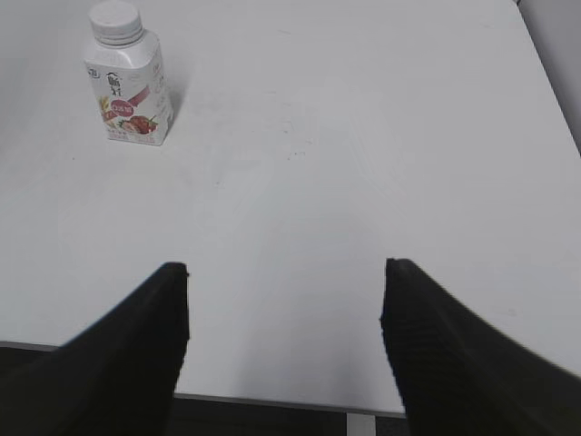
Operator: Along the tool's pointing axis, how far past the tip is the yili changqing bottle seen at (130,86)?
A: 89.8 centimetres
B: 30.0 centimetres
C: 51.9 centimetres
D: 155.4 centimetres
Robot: B
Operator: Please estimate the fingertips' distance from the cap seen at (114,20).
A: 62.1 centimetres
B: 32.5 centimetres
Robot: B
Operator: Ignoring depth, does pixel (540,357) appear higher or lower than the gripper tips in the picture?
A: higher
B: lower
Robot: B
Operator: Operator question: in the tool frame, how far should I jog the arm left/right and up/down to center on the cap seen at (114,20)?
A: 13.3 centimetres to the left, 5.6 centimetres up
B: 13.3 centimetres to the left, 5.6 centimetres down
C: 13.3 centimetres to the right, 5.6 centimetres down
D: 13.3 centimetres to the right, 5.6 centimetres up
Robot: A
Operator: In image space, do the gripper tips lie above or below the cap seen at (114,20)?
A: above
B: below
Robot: B
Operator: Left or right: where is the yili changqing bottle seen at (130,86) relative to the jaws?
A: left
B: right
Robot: A
